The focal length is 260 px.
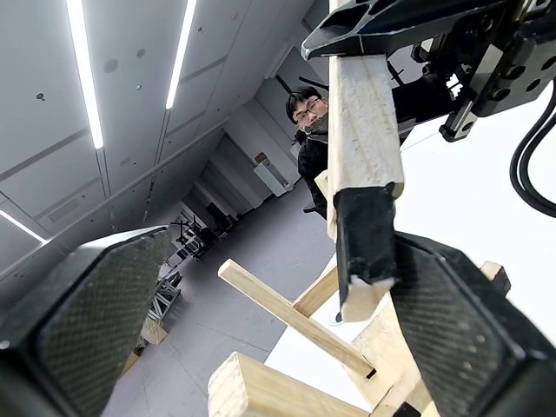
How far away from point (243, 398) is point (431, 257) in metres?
0.144

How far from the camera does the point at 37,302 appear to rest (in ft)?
0.226

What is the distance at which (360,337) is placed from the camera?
35.1 centimetres

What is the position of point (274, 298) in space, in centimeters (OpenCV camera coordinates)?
(-0.4, 8.8, 30.4)

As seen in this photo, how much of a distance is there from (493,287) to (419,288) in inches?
0.70

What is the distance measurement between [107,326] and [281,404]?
13.7 cm

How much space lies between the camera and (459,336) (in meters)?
0.069

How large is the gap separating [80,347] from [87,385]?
13 mm

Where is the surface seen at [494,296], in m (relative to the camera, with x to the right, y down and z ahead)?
(0.055, 0.019, 0.067)

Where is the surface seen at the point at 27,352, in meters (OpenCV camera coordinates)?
(-0.060, 0.031, 0.063)

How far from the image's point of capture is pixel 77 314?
0.072 m

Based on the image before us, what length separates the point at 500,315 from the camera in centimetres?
6.3

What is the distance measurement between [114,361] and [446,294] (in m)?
0.101

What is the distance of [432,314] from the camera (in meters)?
0.077

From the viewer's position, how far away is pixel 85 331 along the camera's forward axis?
0.074m

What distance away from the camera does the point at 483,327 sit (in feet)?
0.208

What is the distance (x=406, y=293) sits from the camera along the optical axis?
84mm

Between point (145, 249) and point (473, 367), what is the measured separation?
0.099 meters
